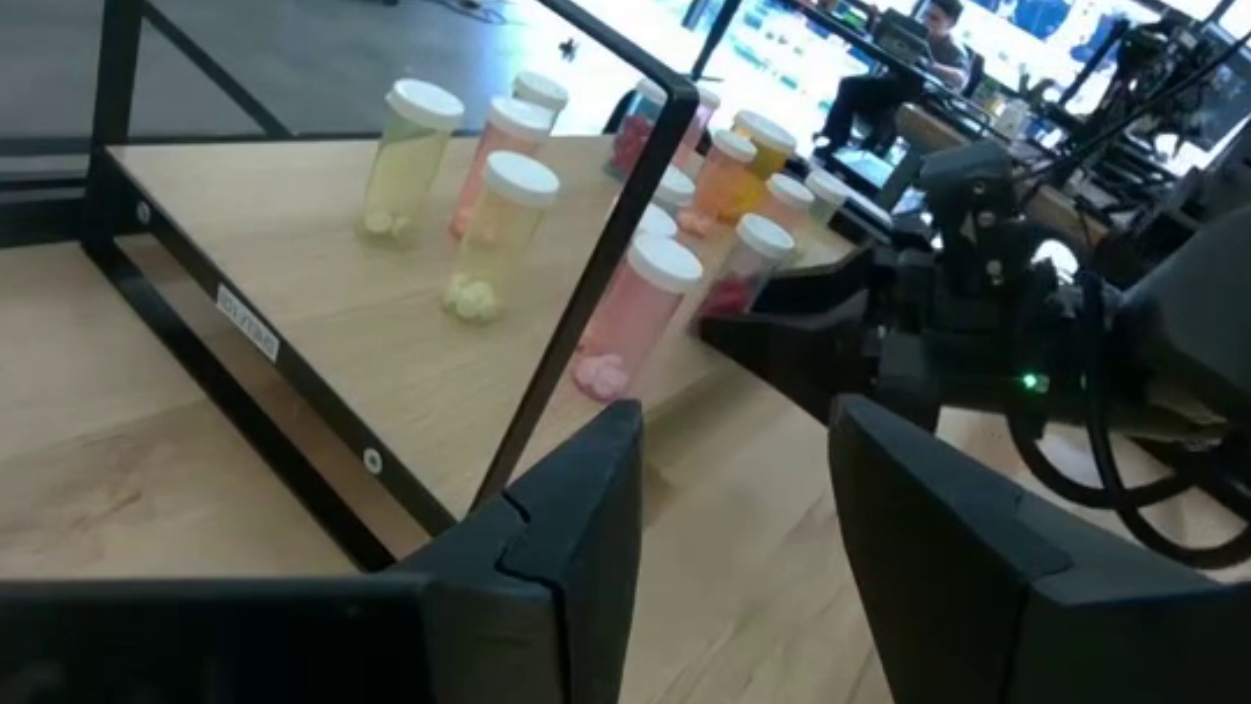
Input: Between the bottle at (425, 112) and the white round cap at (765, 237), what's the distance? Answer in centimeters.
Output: Close to 15.2 centimeters.
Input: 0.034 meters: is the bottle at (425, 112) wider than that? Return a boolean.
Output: false
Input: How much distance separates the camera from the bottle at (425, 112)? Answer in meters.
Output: Roughly 0.281 meters from the viewpoint.
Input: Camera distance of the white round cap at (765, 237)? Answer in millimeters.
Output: Somewhere near 336 millimeters.
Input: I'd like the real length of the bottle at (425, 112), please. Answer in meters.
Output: Around 0.067 meters long.
